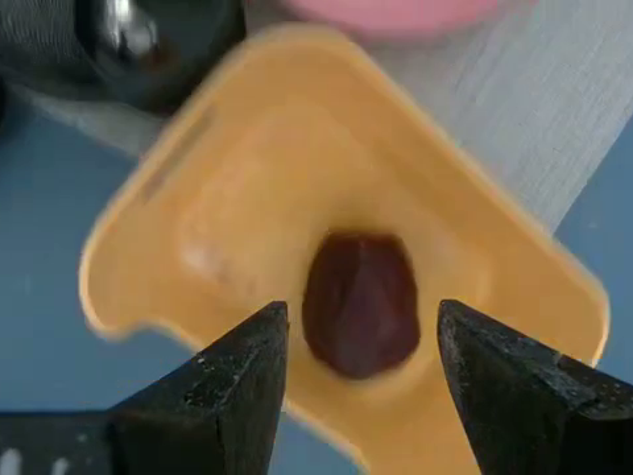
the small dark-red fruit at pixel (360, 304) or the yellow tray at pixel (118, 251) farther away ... The small dark-red fruit.
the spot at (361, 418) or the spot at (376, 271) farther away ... The spot at (361, 418).
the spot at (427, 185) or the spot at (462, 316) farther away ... The spot at (427, 185).
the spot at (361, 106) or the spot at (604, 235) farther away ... The spot at (604, 235).
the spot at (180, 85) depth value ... 18.0 centimeters.
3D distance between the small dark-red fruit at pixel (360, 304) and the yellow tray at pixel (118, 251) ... 10.5 centimeters.
